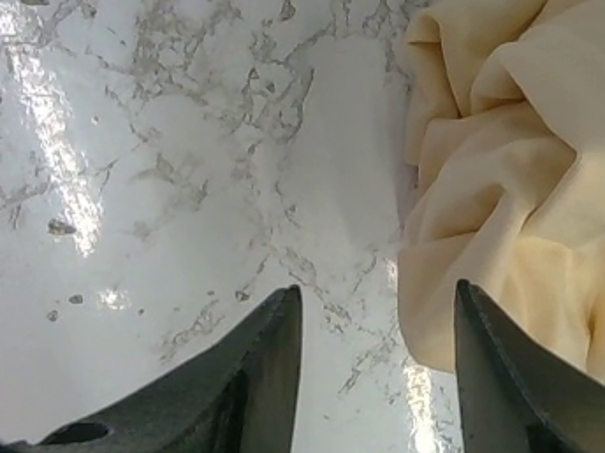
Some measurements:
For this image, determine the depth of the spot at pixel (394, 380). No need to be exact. about 36 centimetres
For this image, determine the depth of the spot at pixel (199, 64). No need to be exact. about 28 centimetres
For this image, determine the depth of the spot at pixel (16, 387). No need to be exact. about 32 centimetres
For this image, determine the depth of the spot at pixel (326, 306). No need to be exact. about 33 centimetres
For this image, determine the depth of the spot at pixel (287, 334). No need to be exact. about 12 centimetres
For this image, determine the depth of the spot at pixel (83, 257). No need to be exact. about 30 centimetres
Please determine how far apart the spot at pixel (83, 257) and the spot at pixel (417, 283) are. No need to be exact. about 15 centimetres
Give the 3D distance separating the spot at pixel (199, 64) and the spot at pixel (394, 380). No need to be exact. about 19 centimetres
